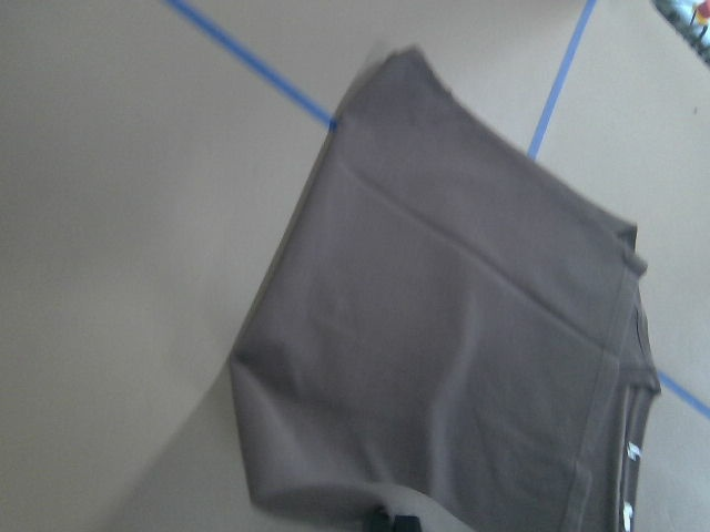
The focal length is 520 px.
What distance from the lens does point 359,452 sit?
1.141 ft

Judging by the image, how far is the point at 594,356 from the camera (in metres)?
0.46

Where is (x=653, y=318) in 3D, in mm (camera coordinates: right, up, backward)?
(292, -49, -504)

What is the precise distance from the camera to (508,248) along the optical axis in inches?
17.35

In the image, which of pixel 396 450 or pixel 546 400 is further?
pixel 546 400

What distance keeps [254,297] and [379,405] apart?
0.12 metres

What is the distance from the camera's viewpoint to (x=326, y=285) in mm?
361

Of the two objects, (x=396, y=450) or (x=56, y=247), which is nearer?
(x=56, y=247)

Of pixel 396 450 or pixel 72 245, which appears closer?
pixel 72 245

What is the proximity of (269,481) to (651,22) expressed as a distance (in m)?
0.65

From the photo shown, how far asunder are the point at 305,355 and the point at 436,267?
0.420 ft

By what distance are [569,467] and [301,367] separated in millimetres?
247

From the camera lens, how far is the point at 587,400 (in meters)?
0.45

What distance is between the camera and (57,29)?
315mm

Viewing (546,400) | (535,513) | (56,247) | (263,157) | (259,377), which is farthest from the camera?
(546,400)

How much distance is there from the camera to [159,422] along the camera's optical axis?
29.9 centimetres

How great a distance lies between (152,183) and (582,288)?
0.37 meters

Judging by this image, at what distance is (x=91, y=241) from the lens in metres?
0.30

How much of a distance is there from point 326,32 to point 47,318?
28.3cm

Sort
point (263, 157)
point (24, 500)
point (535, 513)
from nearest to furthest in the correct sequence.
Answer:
point (24, 500), point (263, 157), point (535, 513)

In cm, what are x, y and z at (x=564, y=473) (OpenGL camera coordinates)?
(17.0, -16.7, -42.0)

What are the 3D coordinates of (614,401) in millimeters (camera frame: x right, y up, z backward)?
(230, -118, -459)

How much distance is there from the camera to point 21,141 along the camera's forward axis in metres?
0.30
